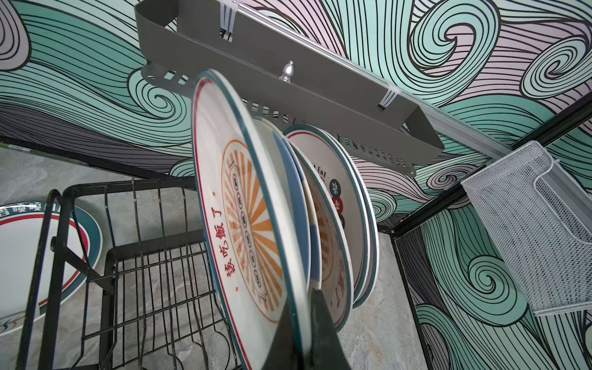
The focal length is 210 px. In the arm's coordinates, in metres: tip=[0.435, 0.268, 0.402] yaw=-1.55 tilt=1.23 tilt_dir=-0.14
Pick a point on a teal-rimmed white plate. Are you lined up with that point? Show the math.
Teal-rimmed white plate: pixel (249, 232)
Spot straight below the gripper: (255, 332)
Gap right in the image: about -0.023 m
Gap up in the image: about 0.051 m
Image right, in the arm's axes = (cos(yaw), sin(yaw)) = (cos(-1.55), sin(-1.55)) = (0.021, -1.000)
Image up, in the arm's axes = (-sin(yaw), cos(yaw)) = (1.000, 0.021)
Move = gap right * image right + gap up * image up = -0.023 * (0.021, -1.000) + 0.051 * (1.000, 0.021) = (0.051, 0.024) m
New position = tip + move = (0.435, 0.268) + (0.051, 0.024) = (0.486, 0.292) m
Distance to move = sqrt(0.051^2 + 0.024^2) = 0.056 m
Lined up (within 0.02 m)? 0.056 >= 0.02, so no
